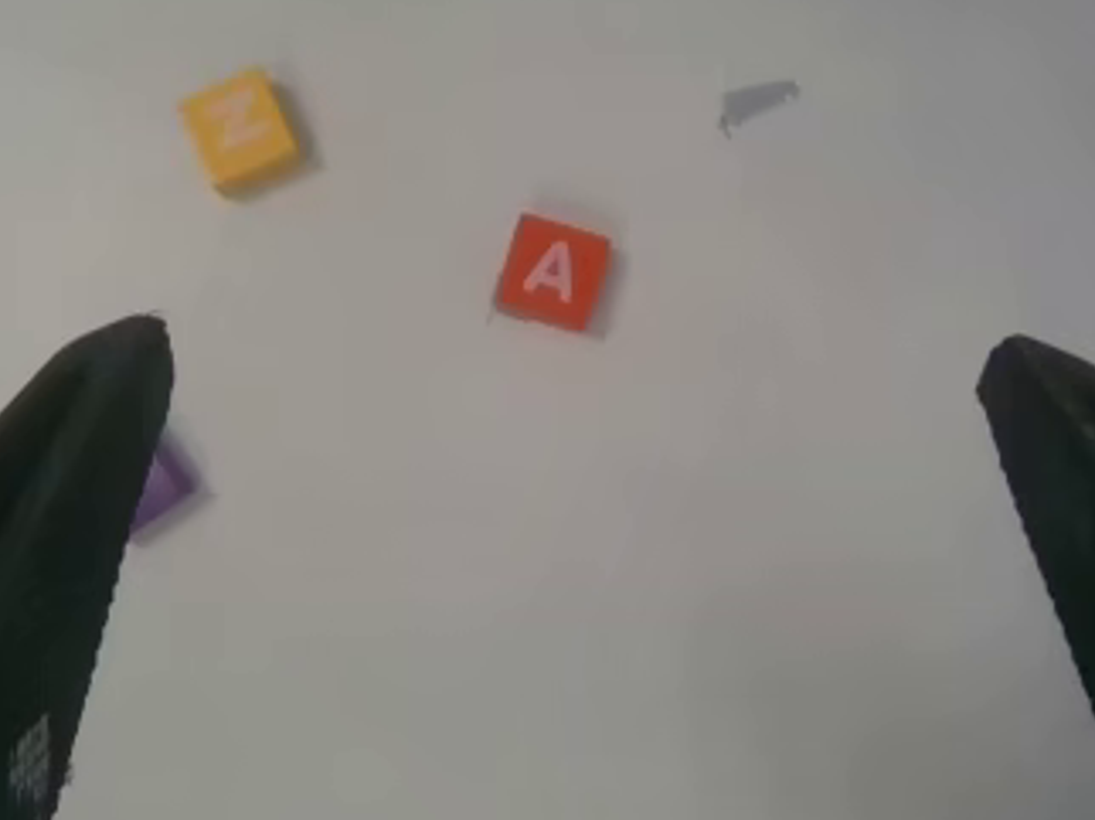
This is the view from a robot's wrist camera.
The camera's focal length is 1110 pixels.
Relative to the camera, the yellow tile seen at column 236, row 113 sits at a depth of 0.343 m.
The width across the yellow tile seen at column 236, row 113 works out to 0.029 m.
